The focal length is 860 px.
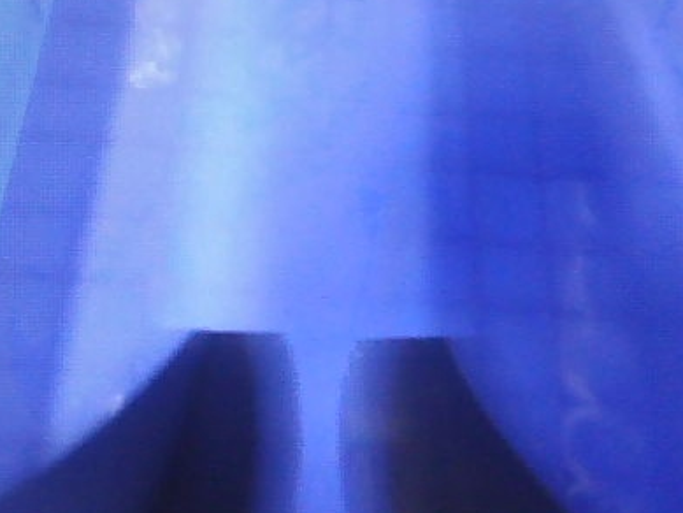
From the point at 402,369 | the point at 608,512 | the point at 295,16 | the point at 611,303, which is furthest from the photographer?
the point at 295,16

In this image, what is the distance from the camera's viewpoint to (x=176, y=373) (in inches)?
3.77

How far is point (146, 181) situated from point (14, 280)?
0.064 metres

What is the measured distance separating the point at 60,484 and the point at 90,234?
0.276m

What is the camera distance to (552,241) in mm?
361

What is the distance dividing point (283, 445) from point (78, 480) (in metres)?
0.178

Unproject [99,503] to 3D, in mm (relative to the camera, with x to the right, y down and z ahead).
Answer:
(-20, 20, 71)

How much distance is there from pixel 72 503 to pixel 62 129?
0.308m

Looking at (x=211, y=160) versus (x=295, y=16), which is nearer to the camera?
(x=211, y=160)

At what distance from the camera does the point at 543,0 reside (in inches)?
16.29

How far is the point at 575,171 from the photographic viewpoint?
37.7 centimetres

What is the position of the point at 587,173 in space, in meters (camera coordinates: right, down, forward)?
(0.106, -0.036, 0.377)

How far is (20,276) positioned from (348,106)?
6.09 inches

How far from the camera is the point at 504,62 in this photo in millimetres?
397

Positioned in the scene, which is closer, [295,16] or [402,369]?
[402,369]

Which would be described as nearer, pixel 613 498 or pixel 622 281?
pixel 613 498

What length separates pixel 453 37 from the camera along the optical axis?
0.400 meters

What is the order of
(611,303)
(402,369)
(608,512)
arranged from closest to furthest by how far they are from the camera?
(402,369) → (608,512) → (611,303)

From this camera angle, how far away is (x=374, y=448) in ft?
0.292

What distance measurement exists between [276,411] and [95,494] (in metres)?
0.187

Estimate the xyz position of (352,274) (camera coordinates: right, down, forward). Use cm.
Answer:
(0.4, 0.7, 34.6)

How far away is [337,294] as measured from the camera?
0.342 meters

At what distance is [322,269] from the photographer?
0.346 metres
